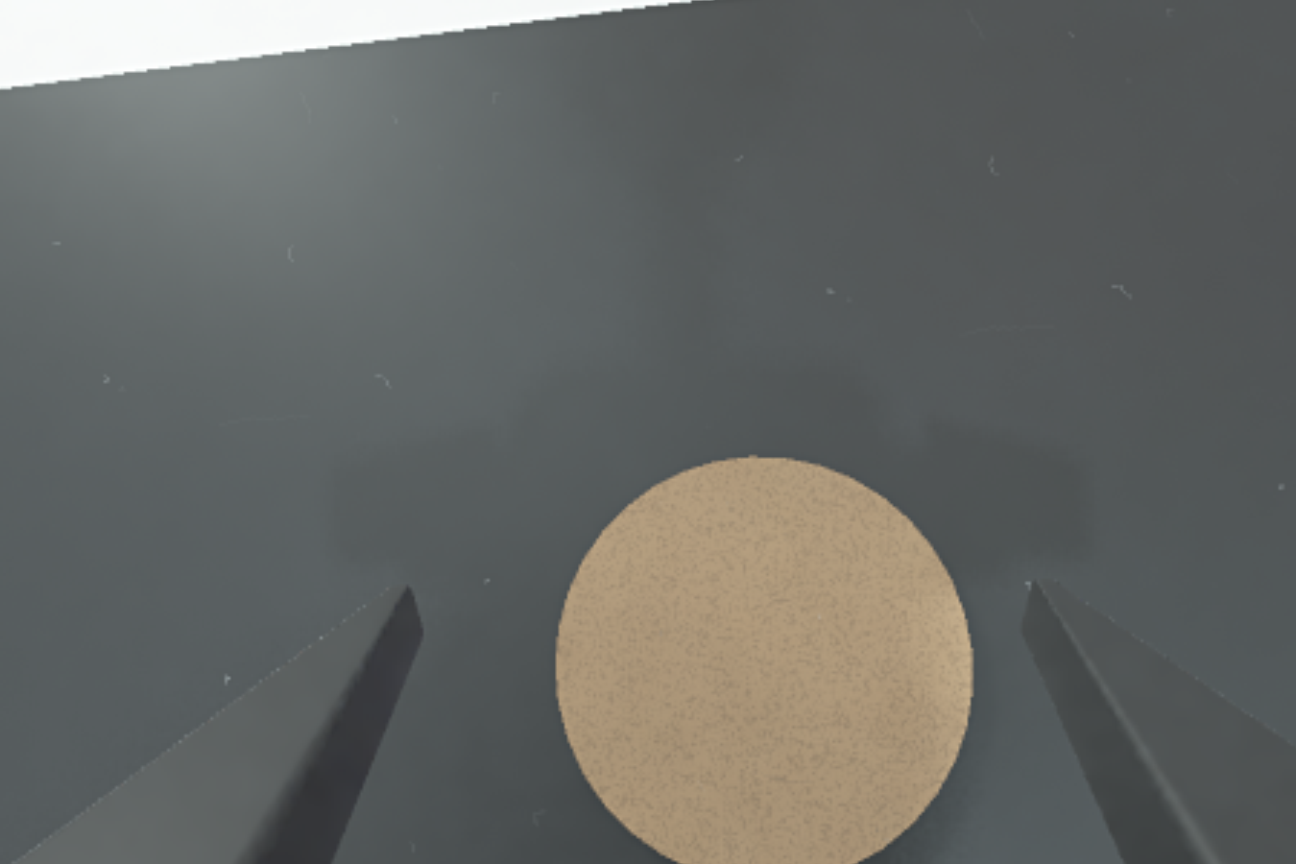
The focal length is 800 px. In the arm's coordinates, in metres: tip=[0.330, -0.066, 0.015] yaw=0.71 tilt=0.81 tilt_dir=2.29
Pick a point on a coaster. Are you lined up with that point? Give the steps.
Coaster: pixel (764, 669)
Spot straight below the gripper: (721, 628)
Offset right in the picture ≈ 0.009 m
Offset up in the picture ≈ -0.008 m
Picture right, in the arm's axes = (cos(yaw), sin(yaw)) = (cos(0.71), sin(0.71)) = (0.758, 0.652)
Picture up, in the arm's axes = (-sin(yaw), cos(yaw)) = (-0.652, 0.758)
Move = offset right × picture right + offset up × picture up = 0.009 × (0.758, 0.652) + (-0.008) × (-0.652, 0.758) = (0.012, 0.000) m
New position = tip + move = (0.330, -0.066) + (0.012, 0.000) = (0.342, -0.066) m
Distance to move = √(0.012² + 0.000²) = 0.012 m
Lined up (within 0.02 m)? 0.012 < 0.02, so yes
